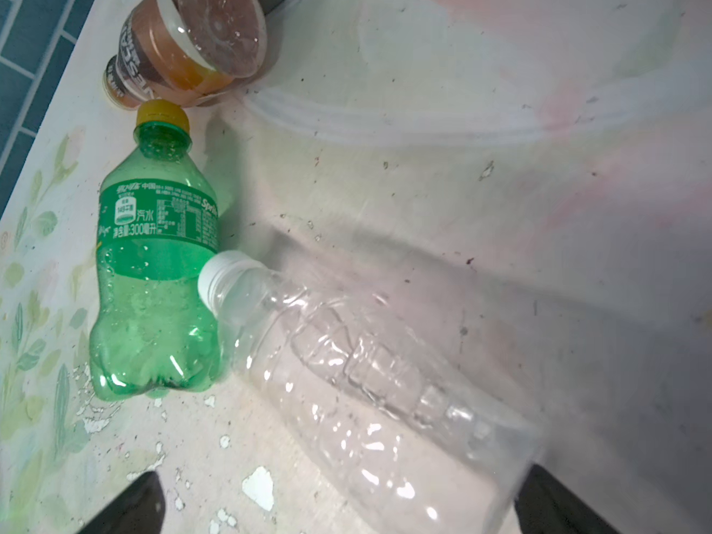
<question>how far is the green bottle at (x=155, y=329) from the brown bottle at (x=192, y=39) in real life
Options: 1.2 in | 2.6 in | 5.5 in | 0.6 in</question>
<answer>5.5 in</answer>
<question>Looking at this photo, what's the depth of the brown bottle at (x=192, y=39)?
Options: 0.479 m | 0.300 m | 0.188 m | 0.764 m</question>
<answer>0.188 m</answer>
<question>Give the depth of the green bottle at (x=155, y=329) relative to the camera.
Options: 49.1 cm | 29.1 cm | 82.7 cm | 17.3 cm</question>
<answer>17.3 cm</answer>
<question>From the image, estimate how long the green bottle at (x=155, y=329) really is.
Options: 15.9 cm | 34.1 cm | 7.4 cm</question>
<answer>15.9 cm</answer>
